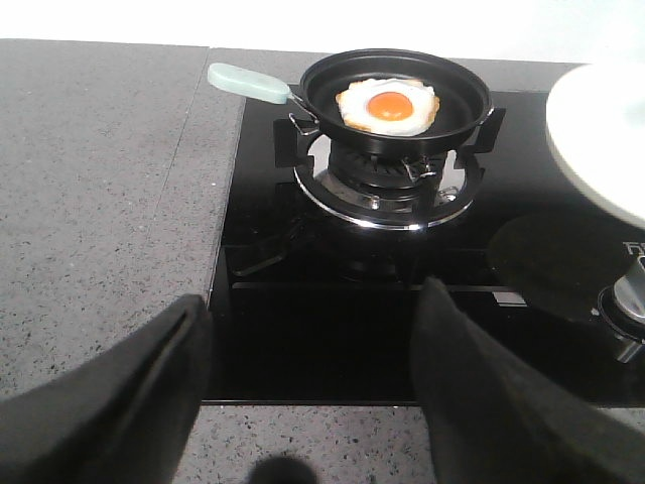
Q1. Of the point at x=36, y=357 and the point at x=279, y=186, which is a longer way from the camera?
A1. The point at x=279, y=186

Q2. How far is the point at x=117, y=359 from where the picture was taken?
A2. 8.3 cm

Q3. Tell me how far into the scene the point at x=468, y=378 sits, measured from the camera.
A3. 9.4 cm

Q4. What's the range from the camera to the point at x=295, y=192?
A4. 45.9 cm

Q5. In this image, which is closer: the point at x=37, y=101 or the point at x=43, y=203?
A5. The point at x=43, y=203

Q6. From the point at x=43, y=203, how far is the point at x=468, y=378?
A6. 43.8 cm

